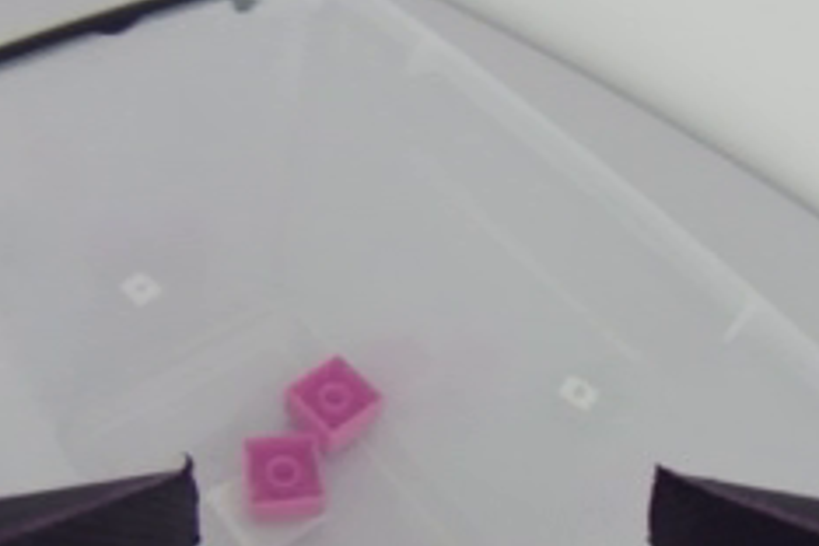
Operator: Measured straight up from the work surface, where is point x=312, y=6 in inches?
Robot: Its height is 6.5 inches.
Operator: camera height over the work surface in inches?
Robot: The camera is at 12.6 inches.
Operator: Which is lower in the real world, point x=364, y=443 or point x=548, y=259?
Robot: It's point x=364, y=443.
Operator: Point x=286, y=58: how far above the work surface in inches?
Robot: Its height is 5.6 inches.
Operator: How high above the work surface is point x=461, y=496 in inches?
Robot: It's 0.0 inches up.
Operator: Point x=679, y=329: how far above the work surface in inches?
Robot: It's 6.1 inches up.
